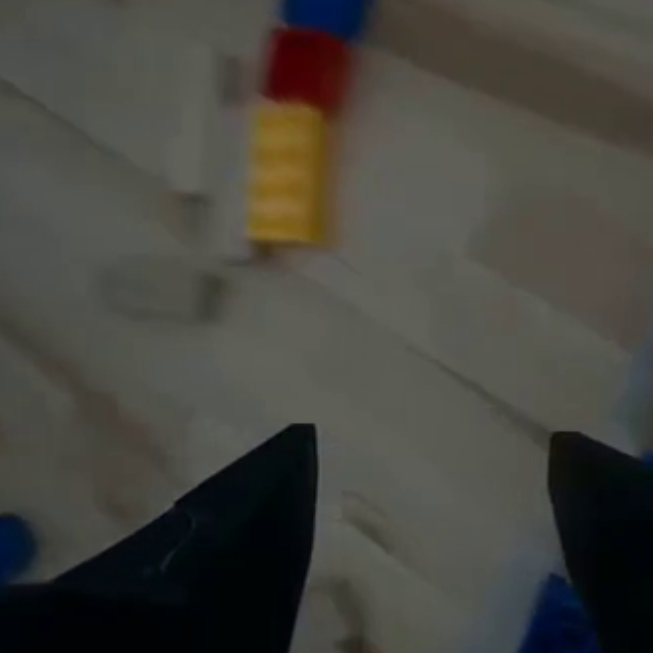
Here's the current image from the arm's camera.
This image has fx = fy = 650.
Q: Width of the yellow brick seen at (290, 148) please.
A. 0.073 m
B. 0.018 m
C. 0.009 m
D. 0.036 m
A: D
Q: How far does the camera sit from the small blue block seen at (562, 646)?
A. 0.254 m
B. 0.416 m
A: A
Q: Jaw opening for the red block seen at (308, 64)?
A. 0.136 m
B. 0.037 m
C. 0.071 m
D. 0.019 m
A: B
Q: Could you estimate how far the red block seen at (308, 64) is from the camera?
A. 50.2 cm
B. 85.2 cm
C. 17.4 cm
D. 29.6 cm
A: D
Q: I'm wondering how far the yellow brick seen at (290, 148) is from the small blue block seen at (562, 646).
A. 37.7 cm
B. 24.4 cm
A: B
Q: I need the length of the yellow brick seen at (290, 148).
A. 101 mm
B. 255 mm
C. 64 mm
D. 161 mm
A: C
